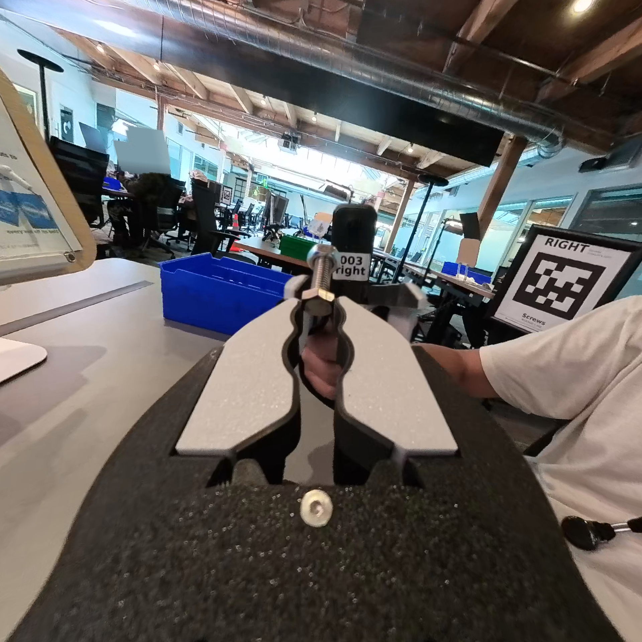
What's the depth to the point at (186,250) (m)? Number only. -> 4.306
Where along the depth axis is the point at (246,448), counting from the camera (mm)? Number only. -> 63
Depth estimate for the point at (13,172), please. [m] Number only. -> 0.262
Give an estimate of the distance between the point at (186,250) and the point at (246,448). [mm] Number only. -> 4887
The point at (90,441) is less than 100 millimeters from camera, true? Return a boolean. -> false
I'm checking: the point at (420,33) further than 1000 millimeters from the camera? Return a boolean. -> true
